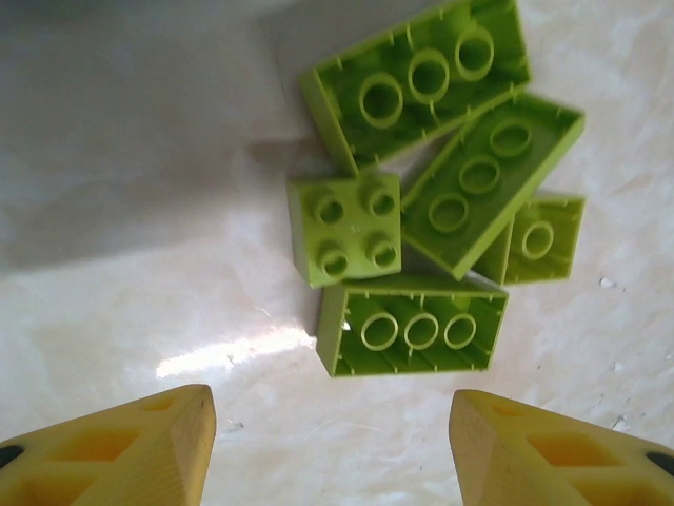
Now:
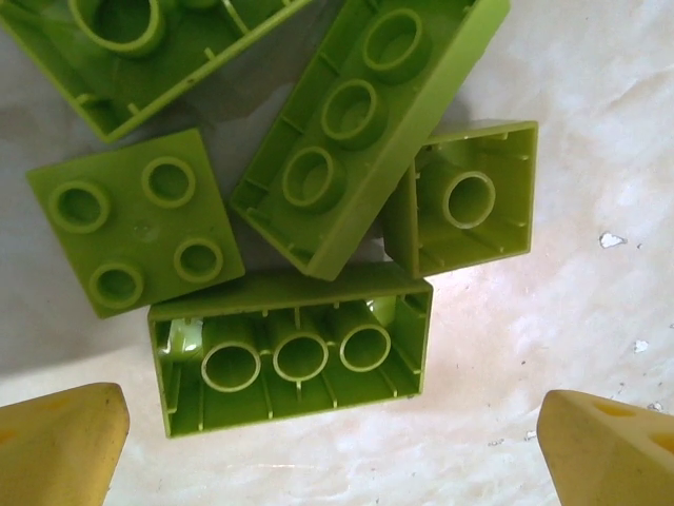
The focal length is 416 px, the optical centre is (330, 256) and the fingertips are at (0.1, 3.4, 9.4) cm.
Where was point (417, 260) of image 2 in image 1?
[504, 275]
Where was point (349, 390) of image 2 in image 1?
[442, 361]
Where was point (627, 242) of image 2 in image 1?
[616, 286]
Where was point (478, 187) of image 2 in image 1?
[543, 233]
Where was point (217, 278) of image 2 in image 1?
[391, 270]
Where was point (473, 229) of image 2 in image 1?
[535, 259]
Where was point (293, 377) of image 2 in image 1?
[414, 345]
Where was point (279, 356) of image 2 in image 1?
[410, 329]
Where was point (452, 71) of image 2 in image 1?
[551, 162]
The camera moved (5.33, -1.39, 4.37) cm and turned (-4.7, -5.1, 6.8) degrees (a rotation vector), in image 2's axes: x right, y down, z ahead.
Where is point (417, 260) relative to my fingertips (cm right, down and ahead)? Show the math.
In image 1: (504, 275)
Lens distortion: small
With the camera's turn undone = (504, 275) rotated by (4.7, 5.1, -6.8) degrees = (549, 217)
Disparity in x = 549 - 417 = 132 px
Pixels from centre = 549 - 330 = 219 px
Depth = (focal length * move right - pixels from centre * move ahead) / disparity = (416 * 5.33 - 219 * 4.37) / 132 = (2217.28 - 957.03) / 132 = 1260.25 / 132 = 9.5 cm
Right of the camera = (x - centre x) * depth / focal length = (417 - 330) * 9.5 / 416 = 2.0 cm
Down from the camera = (y - centre y) * depth / focal length = (260 - 256) * 9.5 / 416 = 0.1 cm
From the fingertips = (right, down, depth) - fingertips = (2.0, 0.1, 9.5) - (0.1, 3.4, 9.4) = (1.9, -3.3, 0.1) cm
Would the fingertips close on that exact spot? no
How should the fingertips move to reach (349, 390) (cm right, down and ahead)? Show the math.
In image 1: (442, 361)
Lens distortion: small
With the camera's turn undone = (442, 361) rotated by (4.7, 5.1, -6.8) degrees = (491, 312)
Disparity in x = 491 - 349 = 142 px
Pixels from centre = 491 - 330 = 161 px
Depth = (focal length * move right - pixels from centre * move ahead) / disparity = (416 * 5.33 - 161 * 4.37) / 142 = (2217.28 - 703.57) / 142 = 1513.71 / 142 = 10.7 cm
Right of the camera = (x - centre x) * depth / focal length = (349 - 330) * 10.7 / 416 = 0.5 cm
Down from the camera = (y - centre y) * depth / focal length = (390 - 256) * 10.7 / 416 = 3.4 cm
From the fingertips = (right, down, depth) - fingertips = (0.5, 3.4, 10.7) - (0.1, 3.4, 9.4) = (0.4, 0.0, 1.3) cm
Would the fingertips close on that exact spot? maybe
